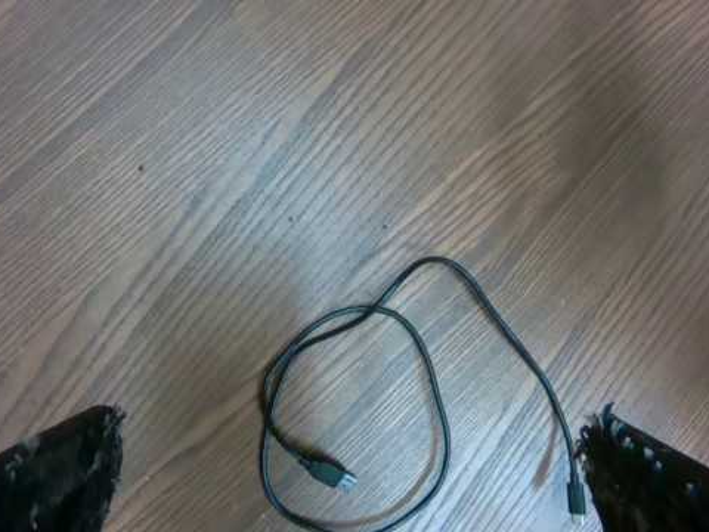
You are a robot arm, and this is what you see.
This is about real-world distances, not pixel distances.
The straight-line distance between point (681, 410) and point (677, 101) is 27.0 cm.
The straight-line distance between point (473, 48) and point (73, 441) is 39.5 cm.
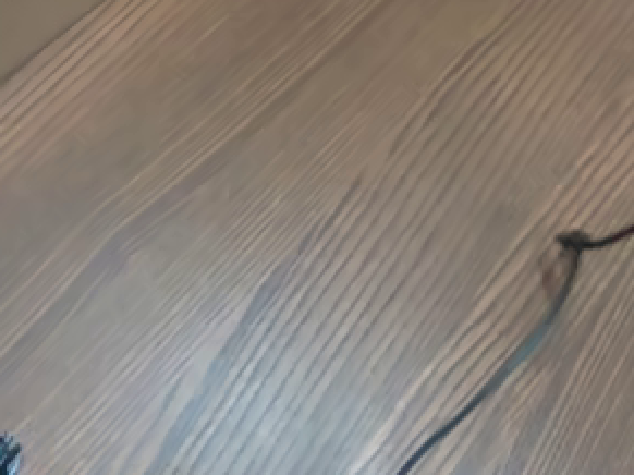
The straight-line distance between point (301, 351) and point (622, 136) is 30.8 cm.
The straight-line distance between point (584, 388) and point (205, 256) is 27.2 cm.
